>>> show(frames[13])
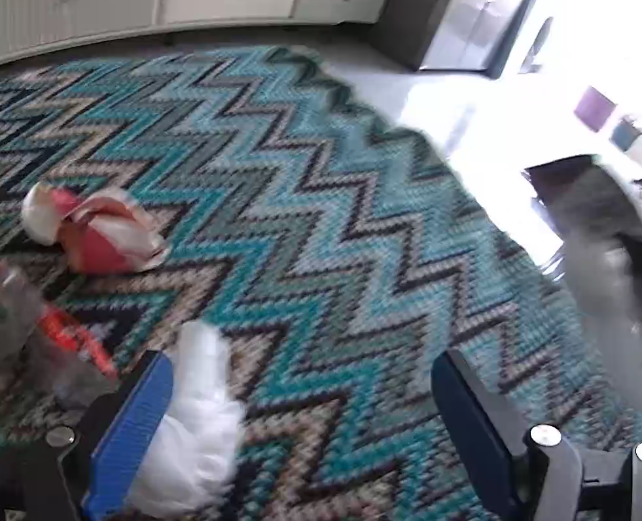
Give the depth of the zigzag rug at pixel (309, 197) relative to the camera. Approx. 9.3 inches
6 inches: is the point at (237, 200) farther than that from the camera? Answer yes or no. Yes
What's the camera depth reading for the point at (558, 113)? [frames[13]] Approx. 98.6 inches
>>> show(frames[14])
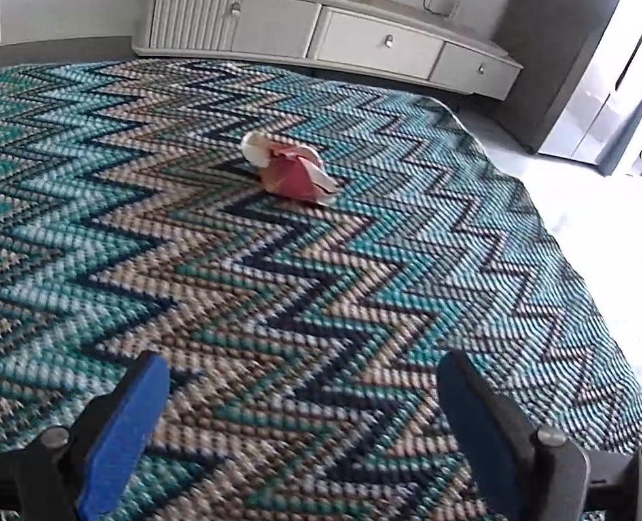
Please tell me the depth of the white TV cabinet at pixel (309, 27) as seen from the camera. Approx. 50.4 inches
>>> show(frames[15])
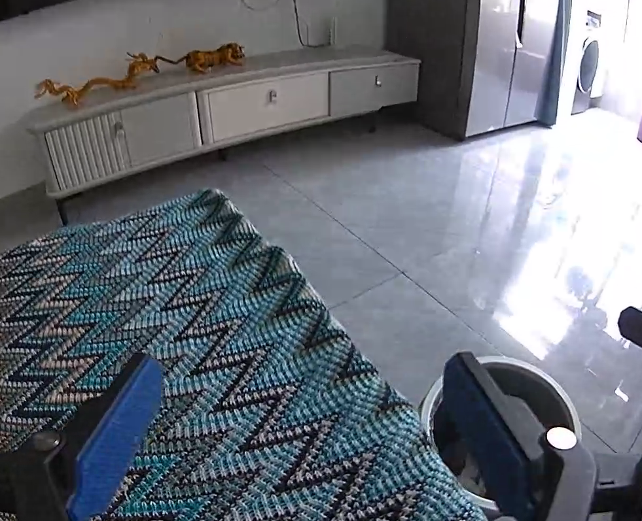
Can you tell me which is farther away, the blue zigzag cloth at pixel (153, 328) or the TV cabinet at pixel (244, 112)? The TV cabinet
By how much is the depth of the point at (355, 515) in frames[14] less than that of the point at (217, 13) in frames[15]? 52.1 inches
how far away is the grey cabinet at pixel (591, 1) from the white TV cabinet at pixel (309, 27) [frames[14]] Approx. 55.4 inches
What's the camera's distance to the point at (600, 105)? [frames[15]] Approx. 115.0 inches
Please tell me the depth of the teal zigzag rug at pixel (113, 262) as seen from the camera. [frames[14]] Approx. 7.6 inches
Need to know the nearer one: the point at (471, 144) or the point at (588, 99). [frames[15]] The point at (471, 144)
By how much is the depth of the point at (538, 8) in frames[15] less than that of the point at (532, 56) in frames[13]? 41.3 inches
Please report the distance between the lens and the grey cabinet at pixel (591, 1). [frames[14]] Approx. 51.0 inches
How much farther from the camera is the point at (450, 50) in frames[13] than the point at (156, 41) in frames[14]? 30.3 inches
